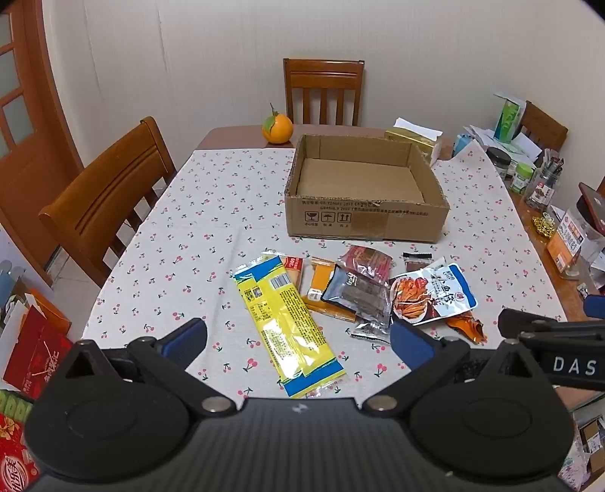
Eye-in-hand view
Q: Please report the distance between the lens and the empty cardboard box @ column 362, row 189.
A. 3.5 inches B. 11.4 inches C. 20.6 inches D. 6.3 inches
A: C
Q: Please report the distance between the lens and the white-and-blue fish snack bag @ column 435, row 294.
A. 8.3 inches B. 3.5 inches C. 12.7 inches D. 5.4 inches
A: C
Q: Please report the distance between the lens and the long yellow packet @ column 287, row 325.
A. 12.6 inches B. 24.3 inches C. 6.5 inches D. 47.1 inches
A: A
Q: Please report the distance between the lens and the surface at column 317, row 324.
A. 13.6 inches B. 23.9 inches
A: A
Q: Please report the distance between the lens and the orange fruit @ column 277, row 129.
A. 66.4 inches B. 106.9 inches C. 41.3 inches D. 25.6 inches
A: D
Q: Please report the distance between the lens and the surface at column 155, row 70.
A. 45.8 inches B. 68.7 inches
A: A
Q: The surface at column 340, row 154 farther than the surface at column 247, row 230 by?
A. 5.0 inches B. 2.3 inches
A: A
Q: Compare the surface at column 402, row 97 with the surface at column 251, row 213: which one is closer to the camera?
A. the surface at column 402, row 97 B. the surface at column 251, row 213
A: B
